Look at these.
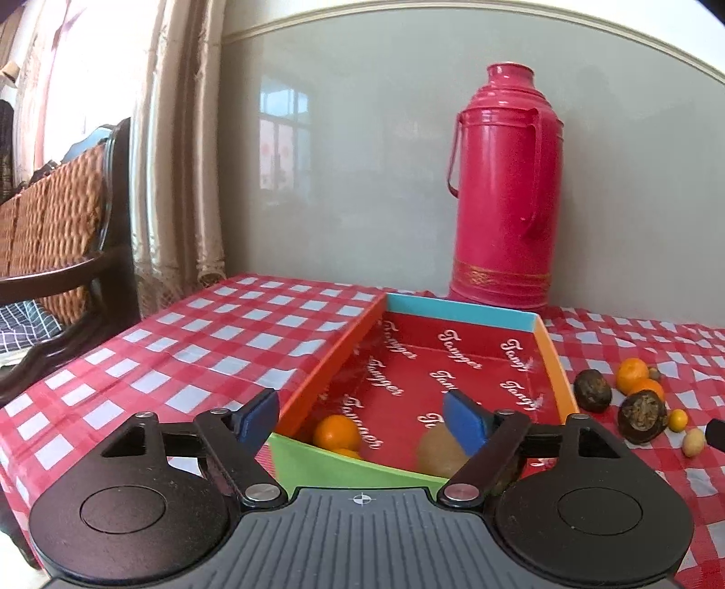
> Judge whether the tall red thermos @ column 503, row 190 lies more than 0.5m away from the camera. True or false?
false
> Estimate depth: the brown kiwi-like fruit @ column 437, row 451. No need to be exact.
0.17m
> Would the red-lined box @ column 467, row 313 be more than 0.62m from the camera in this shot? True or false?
false
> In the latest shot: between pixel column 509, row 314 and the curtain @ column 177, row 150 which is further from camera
the curtain @ column 177, row 150
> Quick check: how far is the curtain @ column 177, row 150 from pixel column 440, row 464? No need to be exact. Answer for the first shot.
0.66m
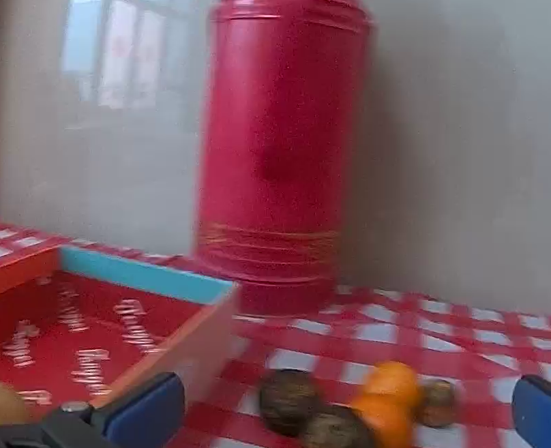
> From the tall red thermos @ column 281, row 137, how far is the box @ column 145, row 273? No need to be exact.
0.15m
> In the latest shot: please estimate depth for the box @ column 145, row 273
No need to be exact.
0.37m
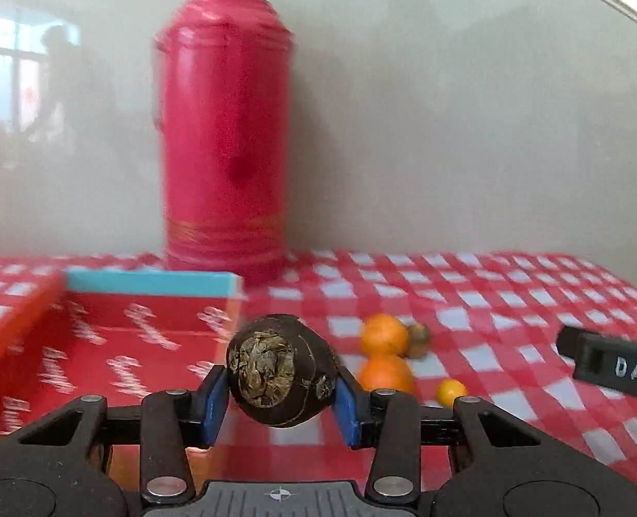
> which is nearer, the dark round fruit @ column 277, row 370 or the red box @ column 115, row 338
the dark round fruit
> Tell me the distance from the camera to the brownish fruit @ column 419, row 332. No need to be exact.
0.30m
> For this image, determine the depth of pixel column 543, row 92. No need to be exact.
0.52m
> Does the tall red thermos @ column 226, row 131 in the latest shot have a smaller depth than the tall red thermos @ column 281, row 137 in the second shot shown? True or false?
true
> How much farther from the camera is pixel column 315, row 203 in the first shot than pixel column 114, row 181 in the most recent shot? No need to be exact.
0.11m
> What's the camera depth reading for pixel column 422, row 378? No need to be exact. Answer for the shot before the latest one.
0.35m
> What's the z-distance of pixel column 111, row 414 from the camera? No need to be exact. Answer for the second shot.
0.10m
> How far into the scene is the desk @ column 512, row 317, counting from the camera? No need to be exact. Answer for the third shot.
0.38m
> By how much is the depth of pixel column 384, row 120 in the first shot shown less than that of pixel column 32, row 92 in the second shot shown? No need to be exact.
0.16m
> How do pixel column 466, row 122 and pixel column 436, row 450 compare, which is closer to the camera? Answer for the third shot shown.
pixel column 436, row 450
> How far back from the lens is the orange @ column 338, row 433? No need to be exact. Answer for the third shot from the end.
0.20m
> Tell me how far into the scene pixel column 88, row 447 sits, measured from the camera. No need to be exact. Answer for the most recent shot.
0.06m
